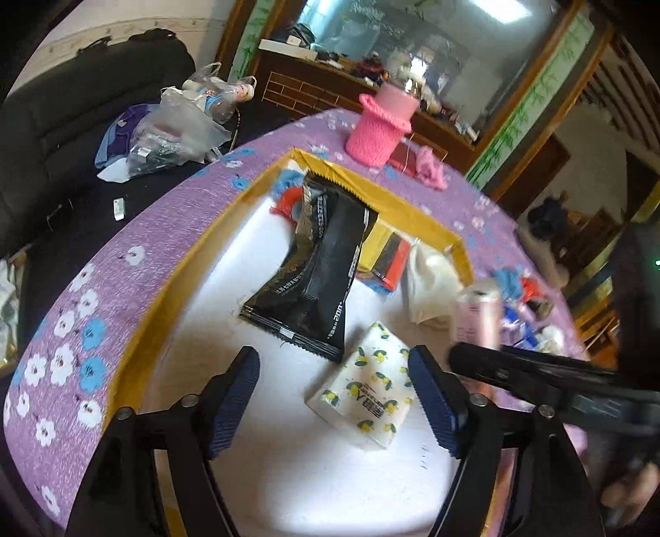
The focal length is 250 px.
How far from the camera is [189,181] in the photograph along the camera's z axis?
216 millimetres

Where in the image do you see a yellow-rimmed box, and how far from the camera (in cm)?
[194,264], 14.0 cm

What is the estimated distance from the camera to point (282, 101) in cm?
102.5

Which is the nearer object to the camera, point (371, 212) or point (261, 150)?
point (371, 212)

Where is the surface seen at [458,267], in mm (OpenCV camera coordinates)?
(144, -17, 272)

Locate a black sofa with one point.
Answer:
[62, 124]

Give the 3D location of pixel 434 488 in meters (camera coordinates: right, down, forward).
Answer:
(0.077, 0.158, 0.137)

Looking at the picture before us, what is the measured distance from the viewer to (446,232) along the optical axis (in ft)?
0.94

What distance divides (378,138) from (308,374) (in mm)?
365

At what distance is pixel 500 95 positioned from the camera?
82.8 cm

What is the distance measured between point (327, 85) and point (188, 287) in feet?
3.93

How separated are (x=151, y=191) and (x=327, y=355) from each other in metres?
0.76

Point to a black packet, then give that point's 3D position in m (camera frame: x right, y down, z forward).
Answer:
(318, 269), at (-0.010, -0.009, 0.169)

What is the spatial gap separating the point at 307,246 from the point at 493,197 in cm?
141.4

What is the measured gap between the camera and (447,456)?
157mm

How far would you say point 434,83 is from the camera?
91.6cm

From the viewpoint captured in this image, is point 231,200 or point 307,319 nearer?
point 307,319

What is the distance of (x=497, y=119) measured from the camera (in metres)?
0.86

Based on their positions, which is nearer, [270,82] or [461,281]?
[461,281]

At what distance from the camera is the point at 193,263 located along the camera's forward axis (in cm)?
13.9
